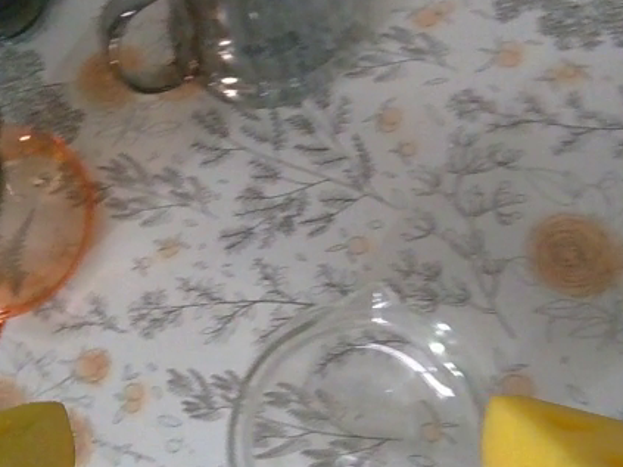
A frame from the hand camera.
viewer distance to the spot at pixel (252, 290): 284 mm
viewer distance to the spot at pixel (622, 279): 266 mm
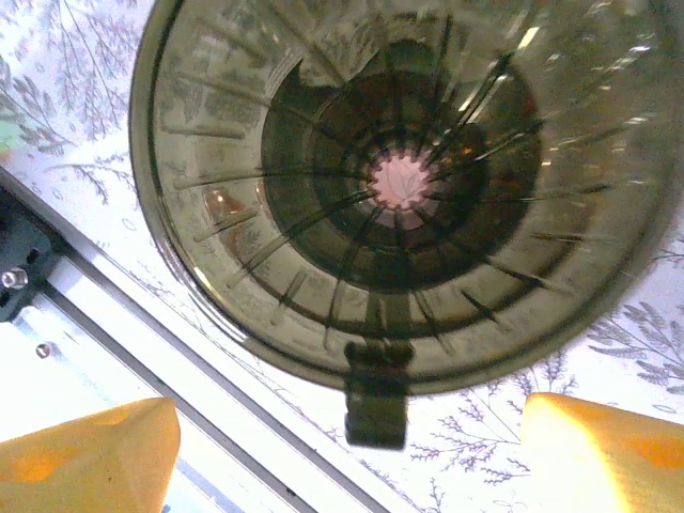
viewer distance to the spot at pixel (449, 484): 236 mm
viewer distance to the spot at pixel (342, 438): 246 mm
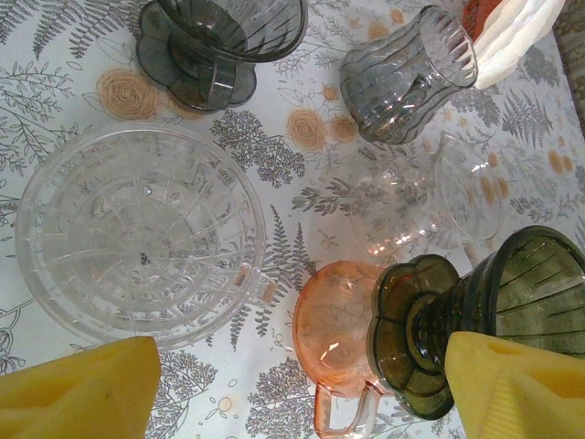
viewer distance to the spot at pixel (143, 57): 251 mm
viewer distance to the spot at pixel (396, 313): 206 mm
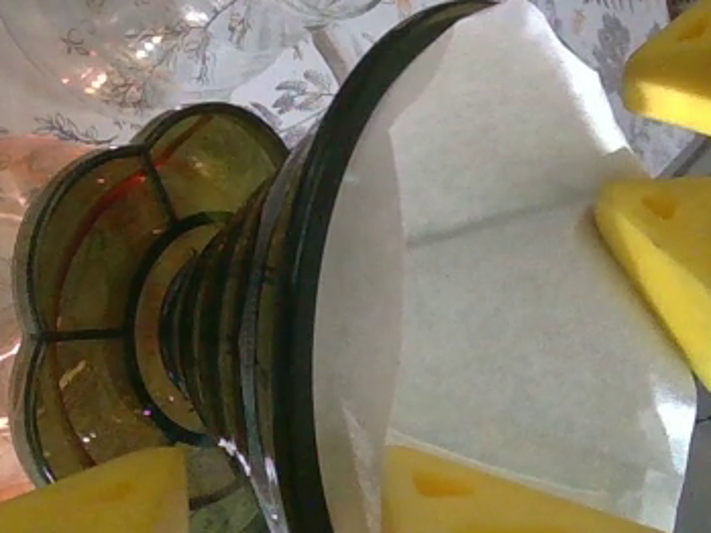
viewer distance to the spot at pixel (573, 37): 527 mm
viewer distance to the spot at pixel (23, 119): 232 mm
